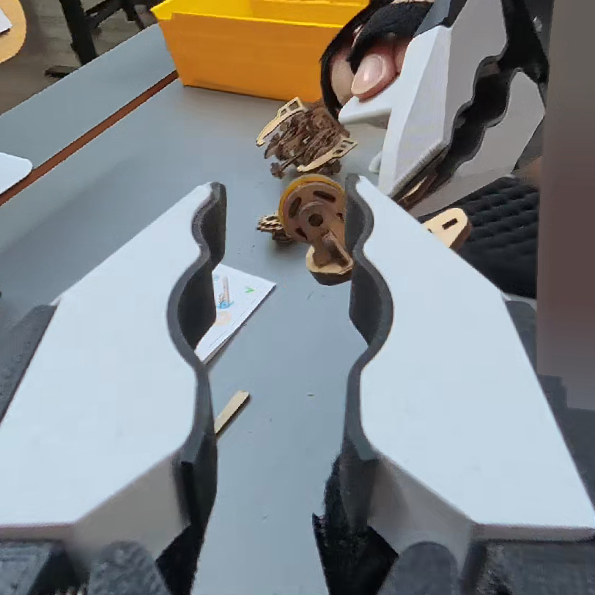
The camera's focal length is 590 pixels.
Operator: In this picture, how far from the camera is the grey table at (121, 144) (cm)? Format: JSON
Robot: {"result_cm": 66.1}
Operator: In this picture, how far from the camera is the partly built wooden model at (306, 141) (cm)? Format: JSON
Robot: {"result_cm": 57.1}
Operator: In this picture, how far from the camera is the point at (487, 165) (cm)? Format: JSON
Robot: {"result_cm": 20.3}
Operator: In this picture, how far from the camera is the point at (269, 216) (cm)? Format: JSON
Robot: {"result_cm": 49.6}
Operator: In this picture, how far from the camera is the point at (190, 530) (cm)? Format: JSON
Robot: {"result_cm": 33.4}
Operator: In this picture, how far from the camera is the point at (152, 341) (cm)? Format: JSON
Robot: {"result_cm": 8.8}
